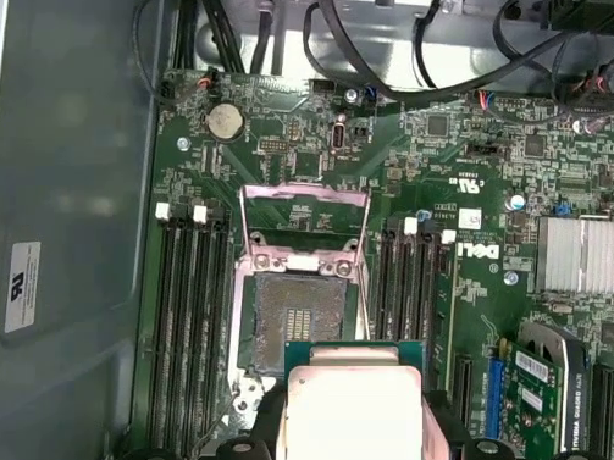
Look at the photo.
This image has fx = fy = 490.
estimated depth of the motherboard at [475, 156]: 10.9in
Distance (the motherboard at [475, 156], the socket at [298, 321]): 5.5in
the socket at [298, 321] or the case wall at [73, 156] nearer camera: the case wall
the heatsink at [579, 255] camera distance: 10.4in
